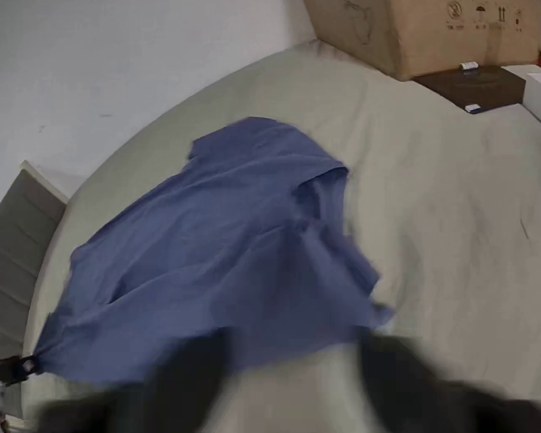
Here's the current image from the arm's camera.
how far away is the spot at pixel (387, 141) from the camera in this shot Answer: Approx. 27.9 cm.
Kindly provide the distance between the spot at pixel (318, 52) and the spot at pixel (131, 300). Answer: Approx. 79.1 cm.
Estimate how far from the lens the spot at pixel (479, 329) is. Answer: Approx. 12.2 cm.
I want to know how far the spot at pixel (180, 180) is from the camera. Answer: Approx. 38.1 cm.
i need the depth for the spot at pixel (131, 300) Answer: Approx. 25.4 cm.
